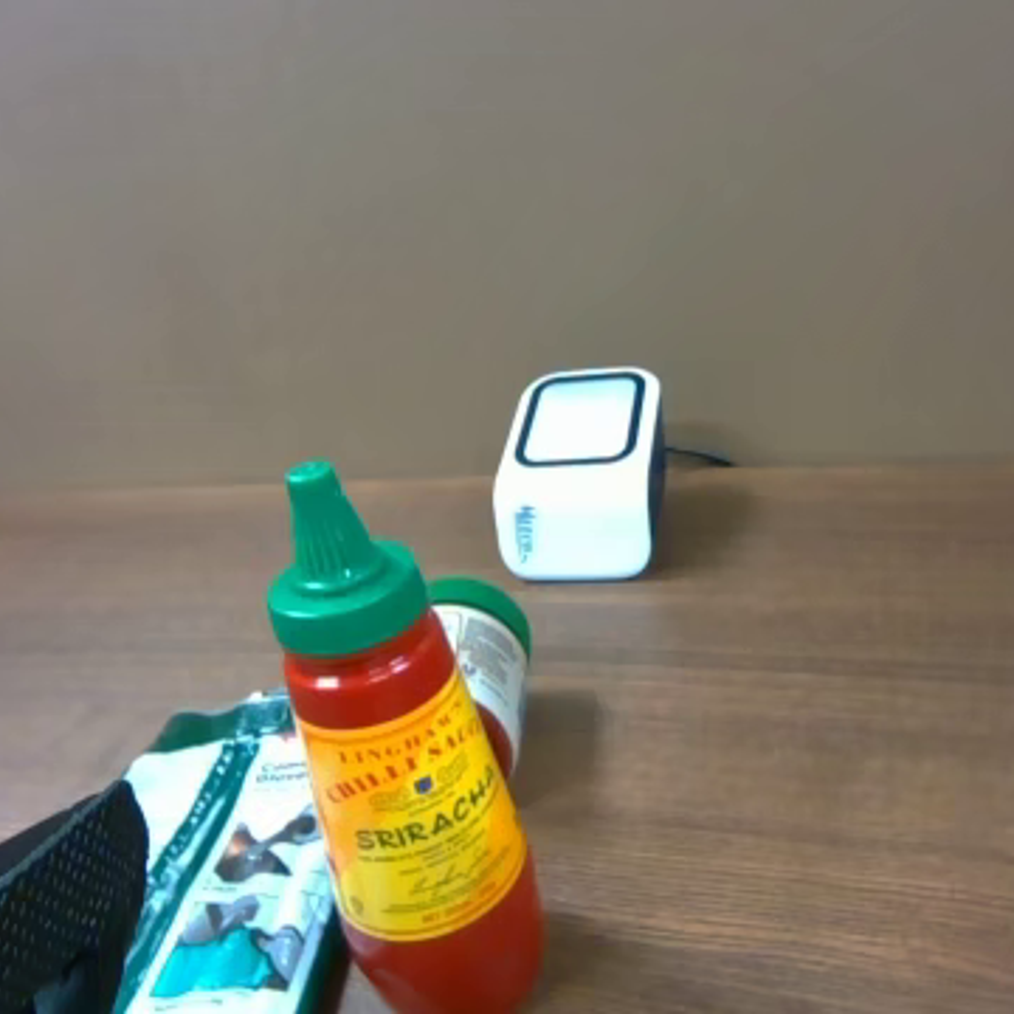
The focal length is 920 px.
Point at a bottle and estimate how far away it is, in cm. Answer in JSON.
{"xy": [435, 883], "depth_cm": 24.0}
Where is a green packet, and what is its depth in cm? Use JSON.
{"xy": [240, 939], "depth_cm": 30.4}
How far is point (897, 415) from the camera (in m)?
0.590
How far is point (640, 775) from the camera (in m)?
0.371
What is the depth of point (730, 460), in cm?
63.6
